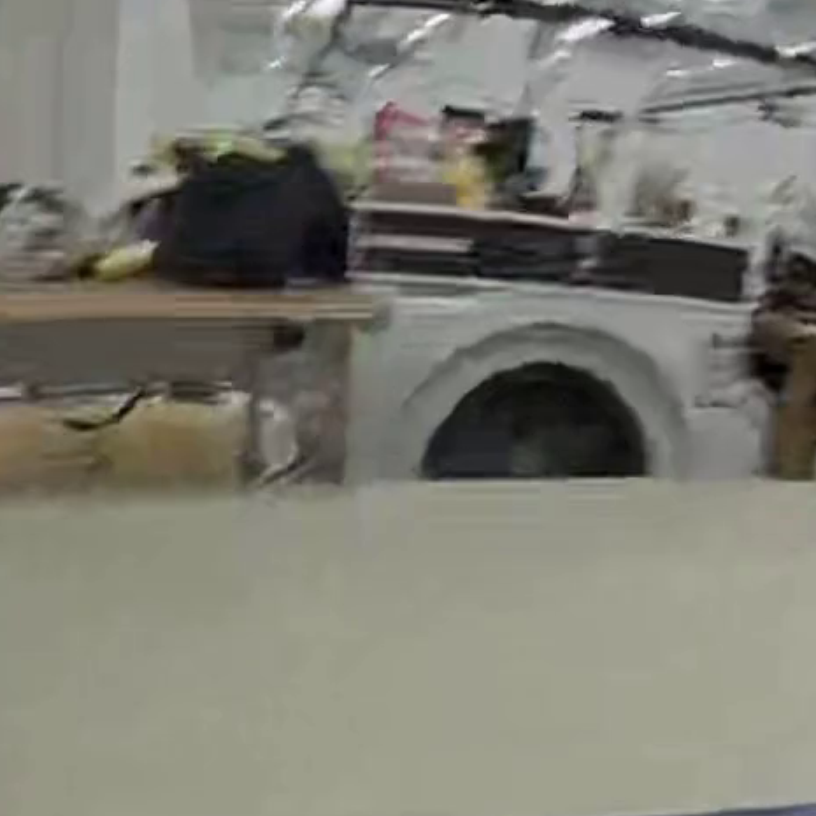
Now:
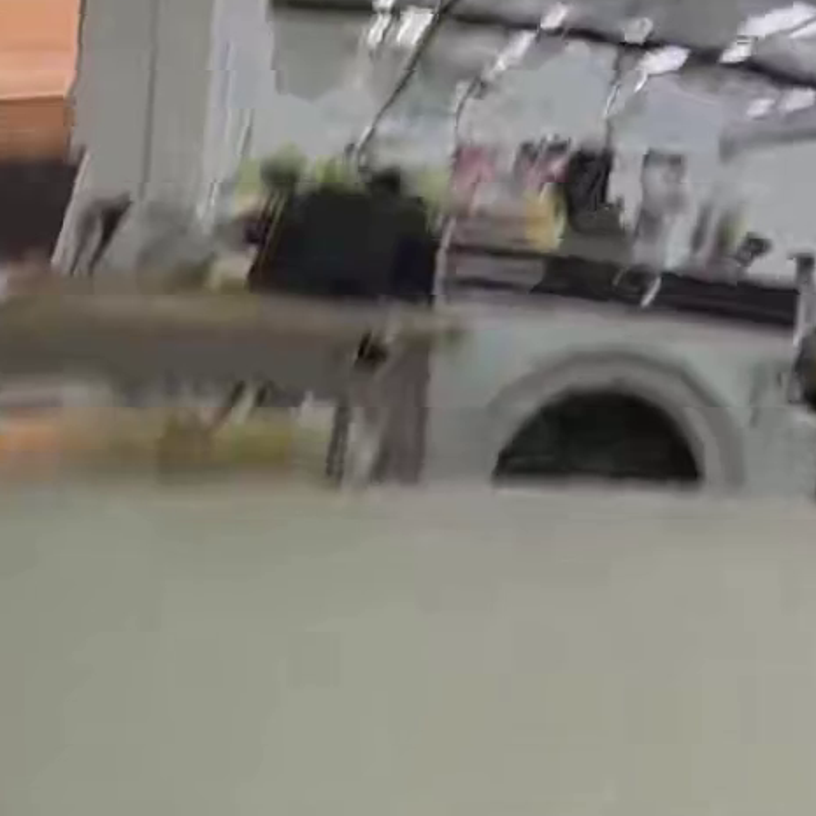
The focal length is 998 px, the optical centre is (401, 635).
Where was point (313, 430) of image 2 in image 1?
[225, 424]
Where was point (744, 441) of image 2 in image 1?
[688, 415]
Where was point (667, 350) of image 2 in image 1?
[600, 323]
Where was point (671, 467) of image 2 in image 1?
[610, 448]
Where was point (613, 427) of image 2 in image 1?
[545, 405]
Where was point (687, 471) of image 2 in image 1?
[627, 451]
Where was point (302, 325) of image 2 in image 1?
[211, 312]
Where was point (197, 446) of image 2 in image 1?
[102, 446]
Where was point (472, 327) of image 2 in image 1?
[392, 308]
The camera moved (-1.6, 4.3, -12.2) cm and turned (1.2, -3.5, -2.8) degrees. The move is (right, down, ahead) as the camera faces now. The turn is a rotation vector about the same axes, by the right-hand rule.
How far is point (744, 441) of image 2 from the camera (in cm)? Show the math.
In image 1: (688, 415)
Lens distortion: too large to triangulate
Estimated depth ≈ 151.0 cm
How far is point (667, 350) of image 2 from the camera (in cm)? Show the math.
In image 1: (600, 323)
Lens distortion: too large to triangulate
Estimated depth ≈ 142.9 cm
